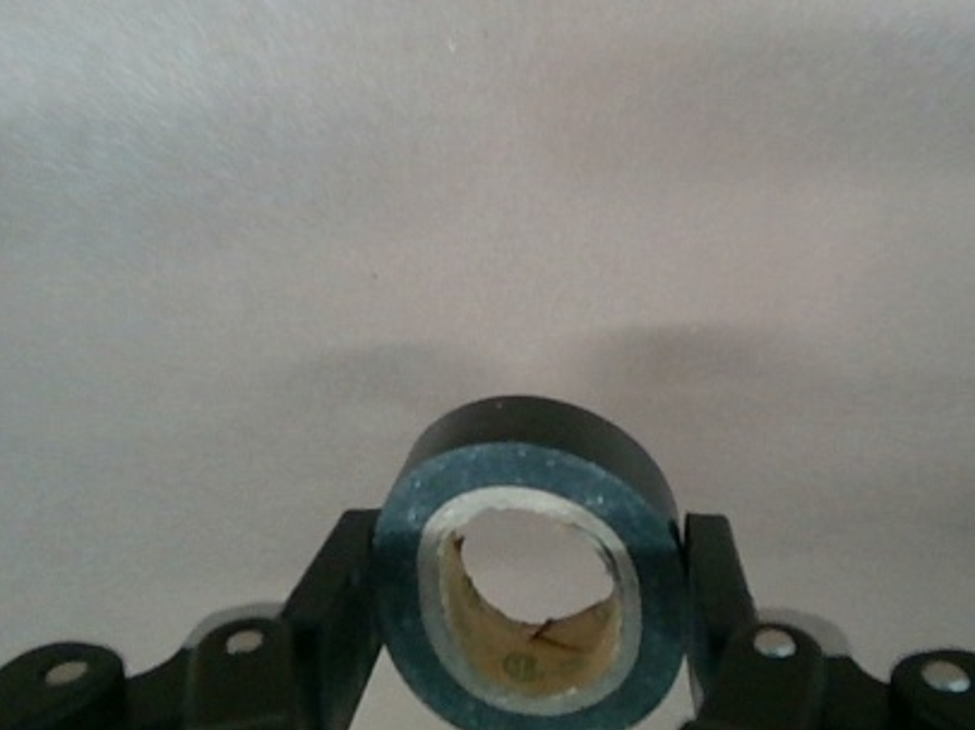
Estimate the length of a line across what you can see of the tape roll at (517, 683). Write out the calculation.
True size ≈ 4.7 cm
Edges: (375, 571), (683, 571)
Size in the image = 683 - 375 = 308 px
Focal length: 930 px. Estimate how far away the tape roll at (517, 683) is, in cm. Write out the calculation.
Depth = focal length · true size / size in the image = 930 · 4.7 / 308 = 14.2 cm
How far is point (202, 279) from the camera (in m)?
0.204
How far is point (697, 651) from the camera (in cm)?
12.8
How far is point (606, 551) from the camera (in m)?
0.142
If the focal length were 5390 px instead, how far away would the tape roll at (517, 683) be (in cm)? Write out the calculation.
Depth = focal length · true size / size in the image = 5390 · 4.7 / 308 = 82.2 cm
